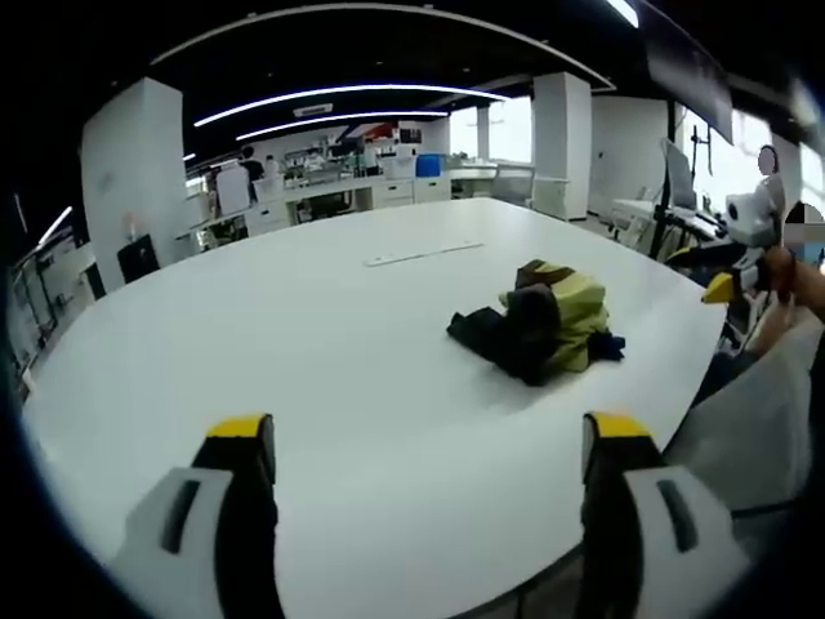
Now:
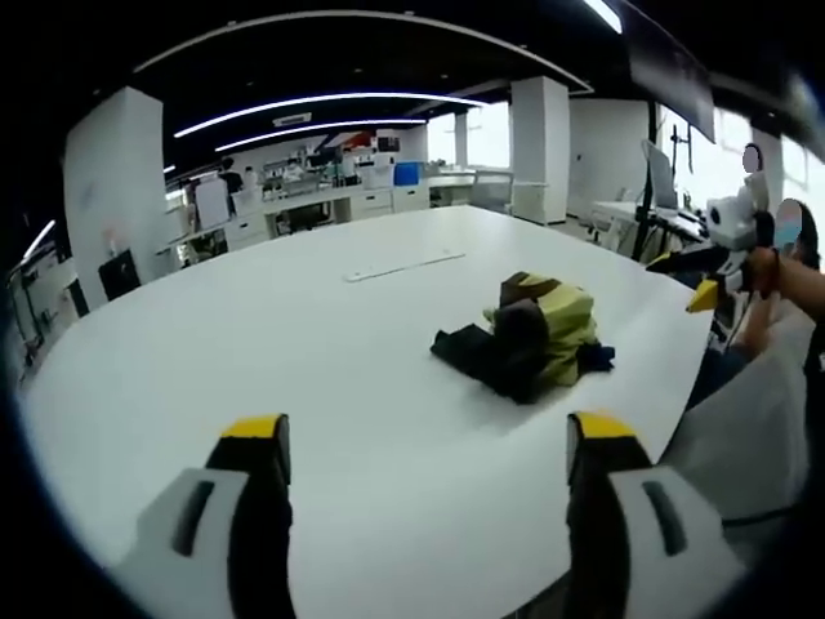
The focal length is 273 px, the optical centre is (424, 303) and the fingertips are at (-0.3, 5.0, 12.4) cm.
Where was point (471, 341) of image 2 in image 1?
[486, 322]
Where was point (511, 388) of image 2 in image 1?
[521, 370]
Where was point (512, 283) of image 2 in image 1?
[528, 269]
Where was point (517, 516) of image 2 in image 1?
[522, 496]
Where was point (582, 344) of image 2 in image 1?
[593, 332]
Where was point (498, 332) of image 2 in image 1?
[511, 313]
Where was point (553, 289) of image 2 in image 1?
[567, 277]
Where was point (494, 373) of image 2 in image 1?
[506, 354]
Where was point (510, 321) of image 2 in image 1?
[523, 304]
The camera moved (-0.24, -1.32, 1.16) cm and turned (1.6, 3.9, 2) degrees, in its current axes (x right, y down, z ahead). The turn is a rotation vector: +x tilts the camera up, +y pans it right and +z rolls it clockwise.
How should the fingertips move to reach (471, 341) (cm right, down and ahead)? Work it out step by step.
Same point in image 1: (486, 322)
Lens distortion: small
Without the rotation = (486, 322) rotated by (-1.6, -3.9, -2) degrees = (468, 328)
Shift in y = 328 - 341 = -13 px
Pixels from centre = 328 - 303 = 25 px
Depth = (focal length × move down - pixels from centre × move ahead) / shift = (273 × (-1.32) - 25 × 1.16) / (-13) = (-360.36 - 29) / (-13) = -389.36 / (-13) = 30.0 cm
Right of the camera = (x - centre x) × depth / focal length = (471 - 424) × 30.0 / 273 = 5.2 cm
Down from the camera = (y - centre y) × depth / focal length = (341 - 303) × 30.0 / 273 = 4.2 cm
From the fingertips = (right, down, depth) - fingertips = (5.2, 4.2, 30.0) - (-0.3, 5.0, 12.4) = (5.5, -0.8, 17.6) cm
If I closed now, would that point be between the fingertips? no
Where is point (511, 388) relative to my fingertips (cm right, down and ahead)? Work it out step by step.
Same point in image 1: (521, 370)
Lens distortion: too large to triangulate
Depth by eye ≈ 27.9 cm
Right of the camera ≈ 9.5 cm
Down from the camera ≈ 9.4 cm
From the fingertips = (right, down, depth) - fingertips = (9.5, 9.4, 27.9) - (-0.3, 5.0, 12.4) = (9.8, 4.4, 15.5) cm
If I closed now, would that point be between the fingertips? no
